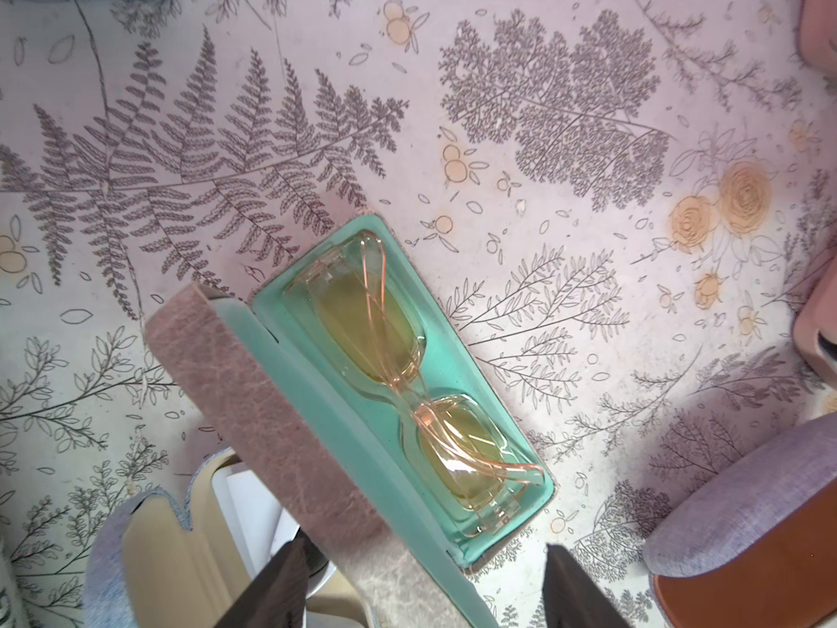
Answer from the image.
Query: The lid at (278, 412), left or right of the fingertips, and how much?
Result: Left by 3.9 cm
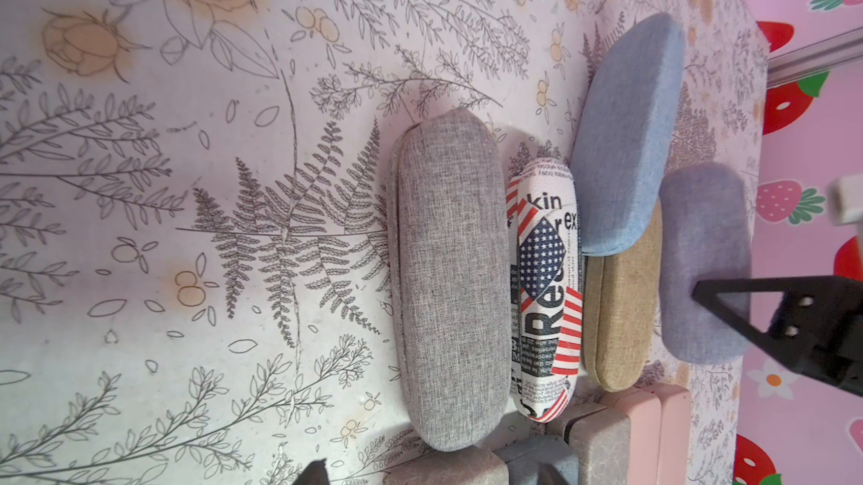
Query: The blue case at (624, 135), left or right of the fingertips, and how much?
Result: Right by 12.1 cm
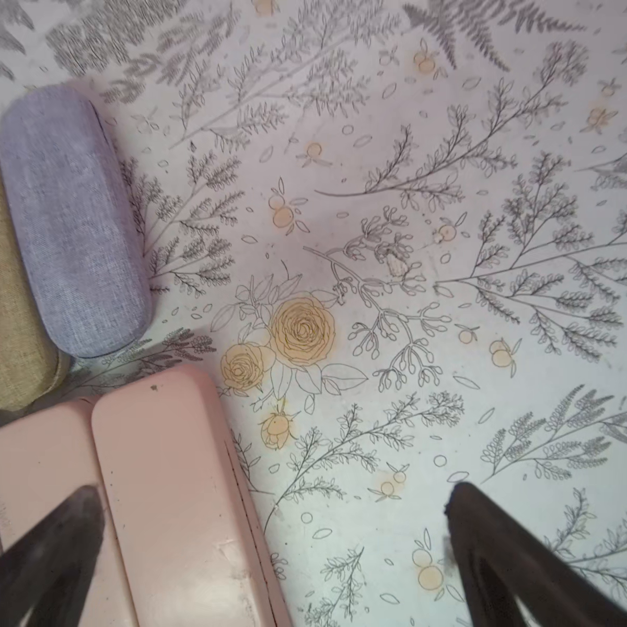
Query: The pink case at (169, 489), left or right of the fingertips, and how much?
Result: Left by 5.7 cm
